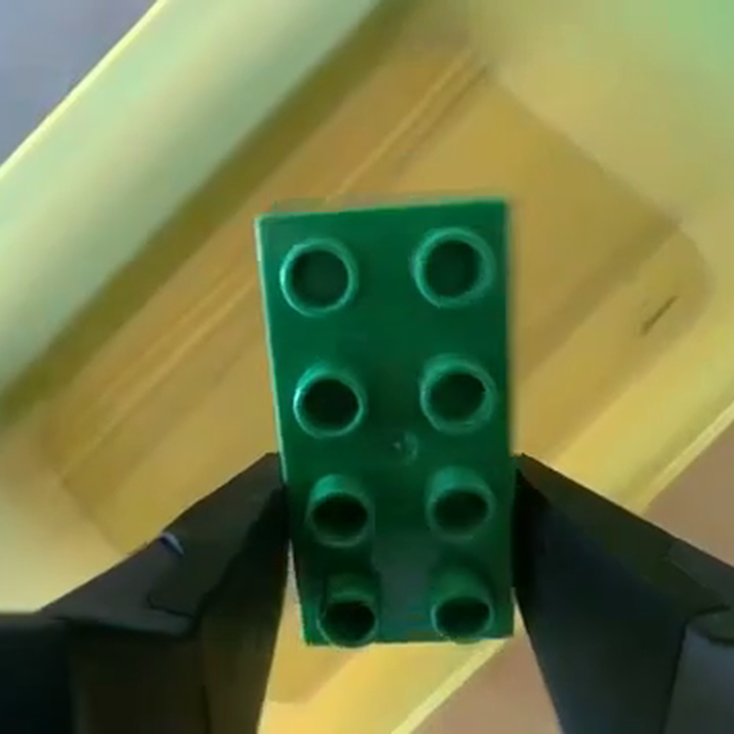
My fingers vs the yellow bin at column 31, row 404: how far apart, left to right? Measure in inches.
Left 3.9 inches.
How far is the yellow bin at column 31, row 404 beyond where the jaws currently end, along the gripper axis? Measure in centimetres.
7.2 centimetres.
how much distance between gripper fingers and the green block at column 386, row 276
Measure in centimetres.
4.1 centimetres.
